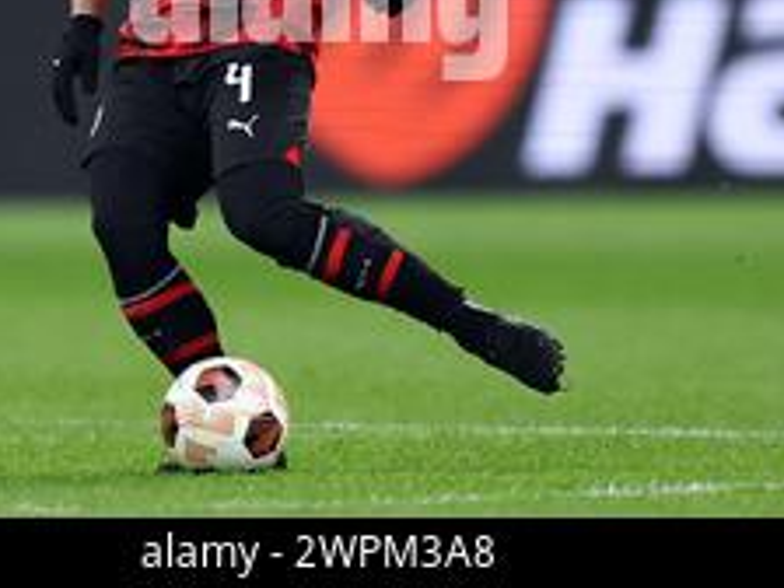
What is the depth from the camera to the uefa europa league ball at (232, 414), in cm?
1180.5
